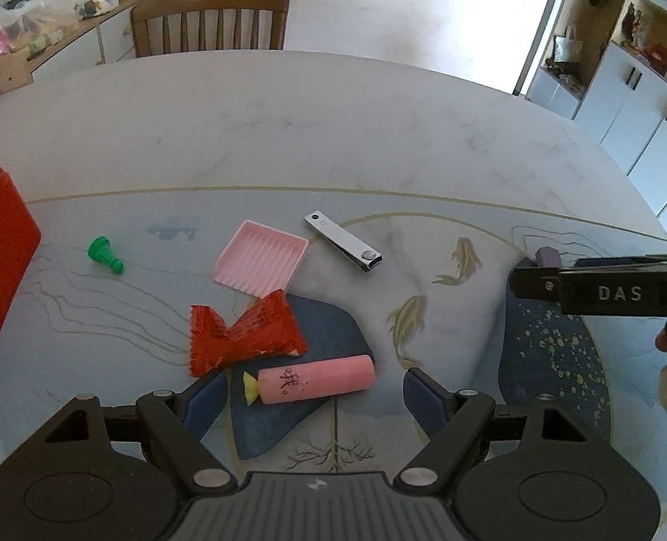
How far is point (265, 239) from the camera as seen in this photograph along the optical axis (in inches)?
8.07

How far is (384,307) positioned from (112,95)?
381 mm

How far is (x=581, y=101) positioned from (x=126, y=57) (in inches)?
104.52

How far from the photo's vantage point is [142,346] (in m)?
0.16

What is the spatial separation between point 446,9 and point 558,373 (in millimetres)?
1138

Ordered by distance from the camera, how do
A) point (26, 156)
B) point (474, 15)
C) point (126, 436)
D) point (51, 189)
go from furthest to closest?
point (474, 15), point (26, 156), point (51, 189), point (126, 436)

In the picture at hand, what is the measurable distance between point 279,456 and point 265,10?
101.7cm

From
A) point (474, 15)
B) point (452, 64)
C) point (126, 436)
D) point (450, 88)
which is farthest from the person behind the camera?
point (452, 64)

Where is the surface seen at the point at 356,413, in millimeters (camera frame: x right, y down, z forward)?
(11, 67, 158)

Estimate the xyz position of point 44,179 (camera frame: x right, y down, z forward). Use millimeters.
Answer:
(-251, -85, 225)

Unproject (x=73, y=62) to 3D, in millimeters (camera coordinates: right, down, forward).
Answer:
(-520, -439, 478)

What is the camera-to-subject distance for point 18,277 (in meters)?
0.17

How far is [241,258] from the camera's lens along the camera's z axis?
0.20 m

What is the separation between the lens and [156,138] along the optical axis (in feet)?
0.87

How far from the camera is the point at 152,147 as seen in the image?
258 mm

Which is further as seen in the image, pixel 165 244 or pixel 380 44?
pixel 380 44

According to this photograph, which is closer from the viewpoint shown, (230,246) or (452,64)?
(230,246)

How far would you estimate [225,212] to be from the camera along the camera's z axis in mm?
222

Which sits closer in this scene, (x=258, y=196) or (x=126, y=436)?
(x=126, y=436)

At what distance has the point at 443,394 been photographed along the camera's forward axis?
10.8cm

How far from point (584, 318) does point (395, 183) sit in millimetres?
180

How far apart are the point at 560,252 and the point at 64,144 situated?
1.519 ft

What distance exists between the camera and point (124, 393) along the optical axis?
0.470 feet
